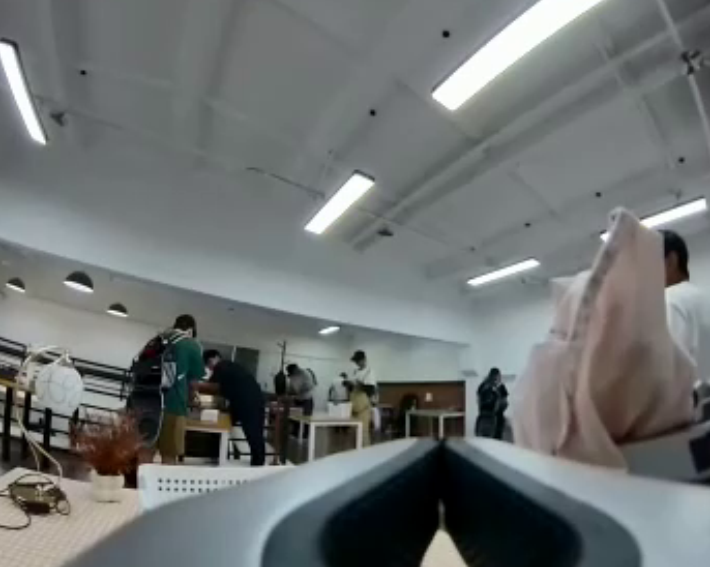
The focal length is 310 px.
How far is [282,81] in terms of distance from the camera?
262.0cm

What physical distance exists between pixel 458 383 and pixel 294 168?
14.711 ft

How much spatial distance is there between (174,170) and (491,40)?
406.4 cm

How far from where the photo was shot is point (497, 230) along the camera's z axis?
154.25 inches

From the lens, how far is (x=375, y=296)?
4884mm

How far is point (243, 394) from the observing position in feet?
10.999

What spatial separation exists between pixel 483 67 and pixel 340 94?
159.7 centimetres

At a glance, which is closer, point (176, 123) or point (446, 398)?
point (176, 123)

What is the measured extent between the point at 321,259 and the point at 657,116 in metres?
4.388

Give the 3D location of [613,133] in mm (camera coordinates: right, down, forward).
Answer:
(2336, -1450, 2102)

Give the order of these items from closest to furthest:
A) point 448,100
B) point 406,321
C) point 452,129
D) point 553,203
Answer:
point 448,100 < point 452,129 < point 553,203 < point 406,321

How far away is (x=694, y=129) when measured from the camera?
5.497 ft

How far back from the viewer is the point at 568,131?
2.277 m

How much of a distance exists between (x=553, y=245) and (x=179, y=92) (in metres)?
4.994

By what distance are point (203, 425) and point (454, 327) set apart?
14.168ft

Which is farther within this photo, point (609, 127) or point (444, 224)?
point (444, 224)

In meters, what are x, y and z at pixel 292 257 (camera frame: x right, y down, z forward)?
(-0.871, -0.359, 4.437)

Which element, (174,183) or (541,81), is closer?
(541,81)

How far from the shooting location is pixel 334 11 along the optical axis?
6.372 ft

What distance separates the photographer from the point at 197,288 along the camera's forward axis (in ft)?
12.406

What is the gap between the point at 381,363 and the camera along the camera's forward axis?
245.65 inches

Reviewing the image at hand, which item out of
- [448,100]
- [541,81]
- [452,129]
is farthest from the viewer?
[452,129]

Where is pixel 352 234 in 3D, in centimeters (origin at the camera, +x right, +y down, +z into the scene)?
(-4.1, -72.5, 467.5)
